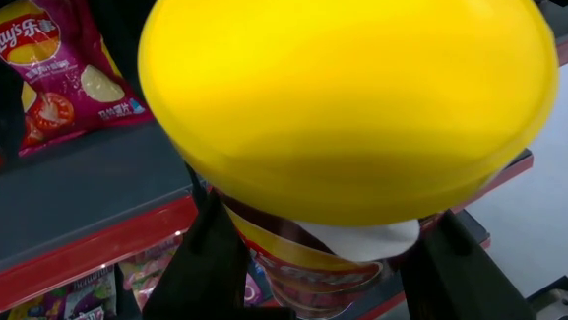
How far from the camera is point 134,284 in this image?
0.672 meters

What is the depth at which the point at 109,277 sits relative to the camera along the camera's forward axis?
28.09 inches

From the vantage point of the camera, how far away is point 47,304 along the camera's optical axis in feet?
2.245

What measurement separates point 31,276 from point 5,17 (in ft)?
0.957

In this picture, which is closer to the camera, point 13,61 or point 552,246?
point 13,61

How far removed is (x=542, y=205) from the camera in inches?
55.98

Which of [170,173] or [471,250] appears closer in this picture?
[471,250]

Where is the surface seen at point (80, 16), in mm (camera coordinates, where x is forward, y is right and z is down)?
(423, -263, -185)

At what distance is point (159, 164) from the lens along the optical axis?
37.5 cm

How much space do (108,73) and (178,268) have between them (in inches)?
17.22

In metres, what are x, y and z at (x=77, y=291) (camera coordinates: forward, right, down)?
(0.701, -0.452, 0.289)

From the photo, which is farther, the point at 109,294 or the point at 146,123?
the point at 109,294

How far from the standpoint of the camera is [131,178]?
364 mm

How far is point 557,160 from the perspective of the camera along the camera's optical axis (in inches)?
61.75

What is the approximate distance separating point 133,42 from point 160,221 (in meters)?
0.321

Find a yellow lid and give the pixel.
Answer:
(348,96)

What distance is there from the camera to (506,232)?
1346mm
